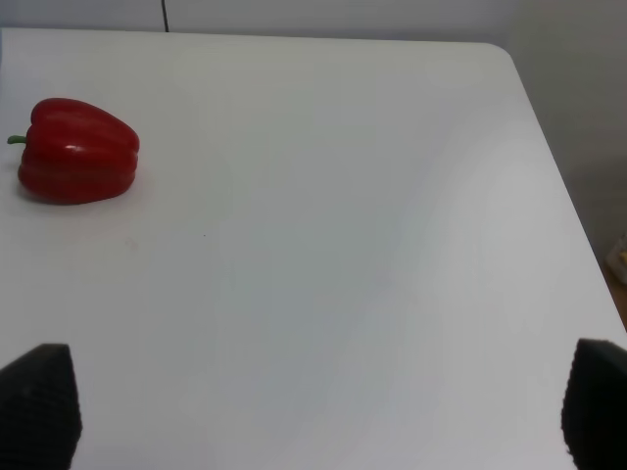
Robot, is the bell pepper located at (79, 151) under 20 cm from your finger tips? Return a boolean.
false

